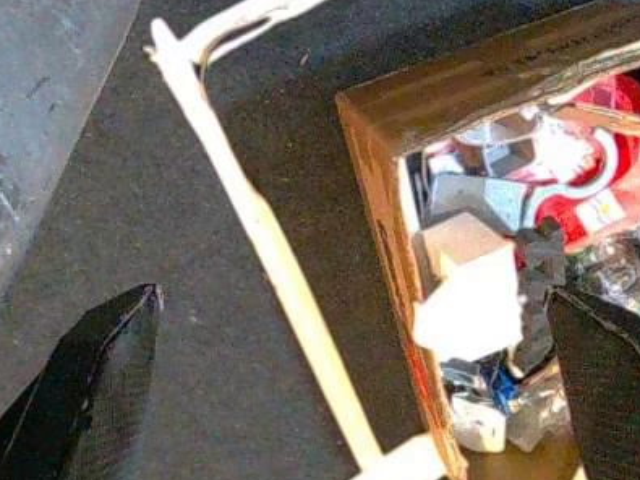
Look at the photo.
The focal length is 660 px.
**Question:** Camera-to-cardboard box at x=541, y=248 range? Report lengths in cm. Answer in JSON.
**Answer:** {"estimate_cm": 50.3}

**Question:** Tell me how far into the scene the spot at pixel x=261, y=47 sits, measured from the camera. Report lengths in cm. Answer in JSON.
**Answer:** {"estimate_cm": 52.9}

**Question:** Depth to the spot at pixel x=384, y=88, please. Report lengths in cm. Answer in JSON.
**Answer:** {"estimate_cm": 52.7}

